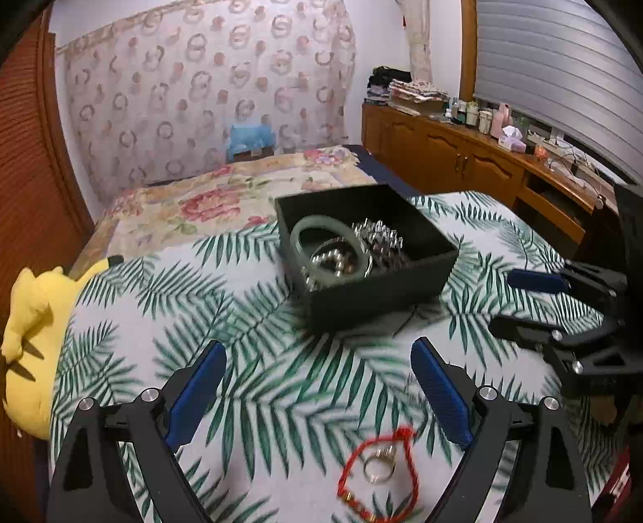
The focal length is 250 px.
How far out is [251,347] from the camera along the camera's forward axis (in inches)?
7.39

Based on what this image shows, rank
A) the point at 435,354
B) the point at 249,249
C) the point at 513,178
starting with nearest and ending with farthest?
the point at 435,354 → the point at 249,249 → the point at 513,178

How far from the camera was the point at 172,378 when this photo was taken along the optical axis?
0.249 feet

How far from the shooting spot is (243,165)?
1.223 m

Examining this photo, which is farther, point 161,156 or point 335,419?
point 161,156

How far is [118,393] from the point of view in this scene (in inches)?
5.57

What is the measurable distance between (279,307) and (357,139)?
88.35 inches

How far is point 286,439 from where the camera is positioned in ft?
0.442

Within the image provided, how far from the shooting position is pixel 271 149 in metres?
1.773

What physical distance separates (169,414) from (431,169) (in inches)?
67.99

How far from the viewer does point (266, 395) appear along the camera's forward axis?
0.520ft

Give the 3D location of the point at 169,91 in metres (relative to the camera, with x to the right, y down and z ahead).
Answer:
(-1.092, -1.250, 1.283)

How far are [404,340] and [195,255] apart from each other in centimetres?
24.0

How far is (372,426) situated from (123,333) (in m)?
0.238

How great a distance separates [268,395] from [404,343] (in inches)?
4.41

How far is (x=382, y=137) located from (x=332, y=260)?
6.427ft

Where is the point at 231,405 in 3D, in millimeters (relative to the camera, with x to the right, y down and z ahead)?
(-64, 101, 151)

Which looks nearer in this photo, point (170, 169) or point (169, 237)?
point (169, 237)

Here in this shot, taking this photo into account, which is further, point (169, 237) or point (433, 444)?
point (169, 237)

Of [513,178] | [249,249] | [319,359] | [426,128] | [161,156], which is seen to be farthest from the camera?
[161,156]

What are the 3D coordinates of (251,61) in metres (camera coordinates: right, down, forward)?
(-0.510, -1.495, 1.404)

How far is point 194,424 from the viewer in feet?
0.228

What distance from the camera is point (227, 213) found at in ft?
2.958
